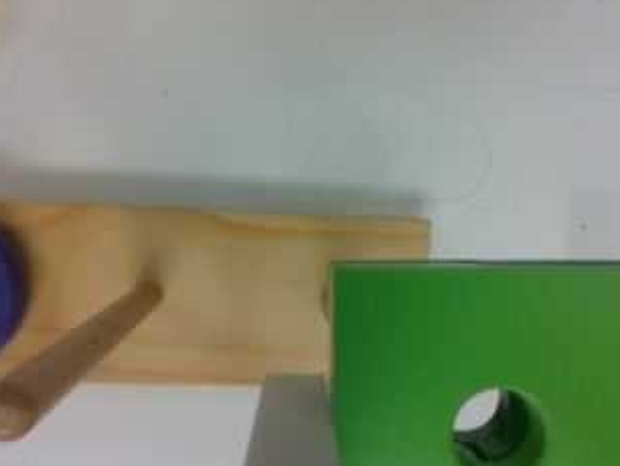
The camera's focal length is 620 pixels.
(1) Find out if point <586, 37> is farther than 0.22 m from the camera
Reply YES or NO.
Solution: YES
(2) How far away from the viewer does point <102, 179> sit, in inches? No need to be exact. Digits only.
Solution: 13
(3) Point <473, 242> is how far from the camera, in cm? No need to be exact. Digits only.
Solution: 33
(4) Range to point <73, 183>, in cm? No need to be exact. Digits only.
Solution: 32
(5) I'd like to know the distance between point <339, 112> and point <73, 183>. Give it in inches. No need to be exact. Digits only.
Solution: 6
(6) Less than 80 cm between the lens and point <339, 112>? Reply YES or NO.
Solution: YES
